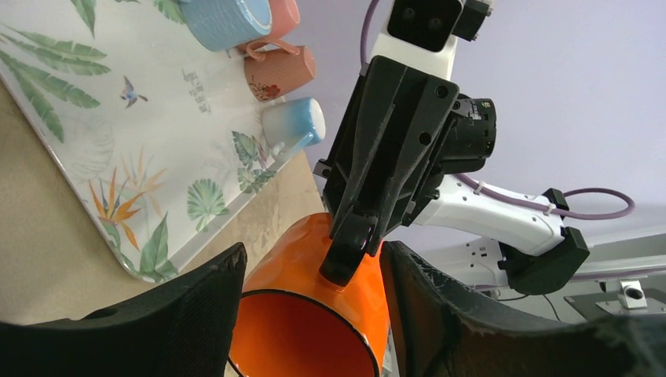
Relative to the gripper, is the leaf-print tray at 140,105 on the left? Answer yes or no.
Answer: Yes.
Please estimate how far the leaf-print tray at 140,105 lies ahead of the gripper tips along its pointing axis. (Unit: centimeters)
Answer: 22.0 centimeters.
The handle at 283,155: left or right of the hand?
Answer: Left.
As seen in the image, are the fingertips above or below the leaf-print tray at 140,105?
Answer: Below.
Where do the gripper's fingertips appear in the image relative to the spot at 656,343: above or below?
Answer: Above.
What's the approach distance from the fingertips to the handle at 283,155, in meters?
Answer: 0.350 meters.
